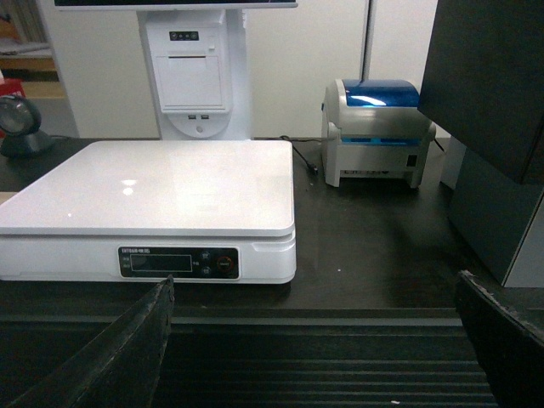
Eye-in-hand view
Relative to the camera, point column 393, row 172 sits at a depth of 63.5 centimetres.
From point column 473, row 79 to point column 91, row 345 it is 41.5 centimetres.
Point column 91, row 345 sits 7.5 centimetres from the camera.
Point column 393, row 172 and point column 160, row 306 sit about 60.7 centimetres from each other.
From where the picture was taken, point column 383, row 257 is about 46.3 centimetres away.
